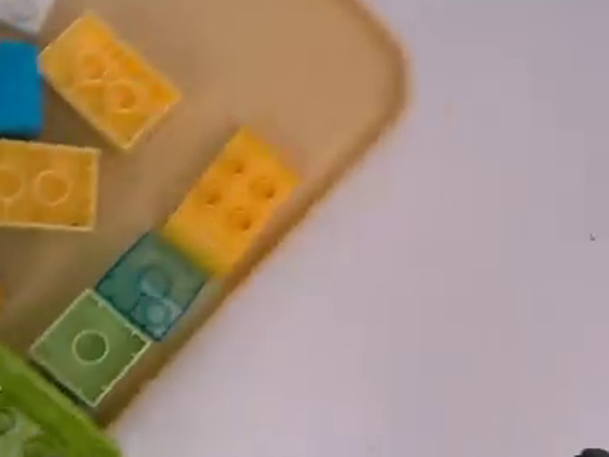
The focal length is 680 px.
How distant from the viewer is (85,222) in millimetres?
262

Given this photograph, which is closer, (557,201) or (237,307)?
(237,307)

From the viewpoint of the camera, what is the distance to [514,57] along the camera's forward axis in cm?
35.1

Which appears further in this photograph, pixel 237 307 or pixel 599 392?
pixel 599 392

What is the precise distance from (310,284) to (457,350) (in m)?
0.079

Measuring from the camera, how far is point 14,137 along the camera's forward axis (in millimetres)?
265

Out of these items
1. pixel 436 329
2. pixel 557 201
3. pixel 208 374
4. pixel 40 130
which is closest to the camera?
pixel 40 130

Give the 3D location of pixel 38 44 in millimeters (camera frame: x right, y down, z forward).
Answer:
(-111, -77, 286)

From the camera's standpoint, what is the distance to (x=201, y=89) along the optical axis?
30.2 centimetres

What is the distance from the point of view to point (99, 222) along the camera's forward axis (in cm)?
28.3

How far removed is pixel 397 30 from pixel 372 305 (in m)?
0.136

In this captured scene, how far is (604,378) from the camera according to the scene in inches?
13.42

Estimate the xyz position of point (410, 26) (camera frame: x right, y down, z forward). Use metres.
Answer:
(0.053, -0.100, 0.337)

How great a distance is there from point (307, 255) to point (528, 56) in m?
0.162

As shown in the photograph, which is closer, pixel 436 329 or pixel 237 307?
pixel 237 307

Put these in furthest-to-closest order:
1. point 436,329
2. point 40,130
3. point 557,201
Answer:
point 557,201, point 436,329, point 40,130

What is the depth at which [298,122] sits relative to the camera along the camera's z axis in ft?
1.025

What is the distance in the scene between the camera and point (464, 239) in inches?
12.98

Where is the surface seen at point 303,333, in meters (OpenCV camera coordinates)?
(0.000, 0.047, 0.302)

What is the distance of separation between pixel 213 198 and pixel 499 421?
174mm

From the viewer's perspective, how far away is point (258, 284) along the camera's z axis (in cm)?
30.0

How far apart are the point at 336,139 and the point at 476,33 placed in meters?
0.099

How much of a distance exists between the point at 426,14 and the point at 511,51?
0.050 m
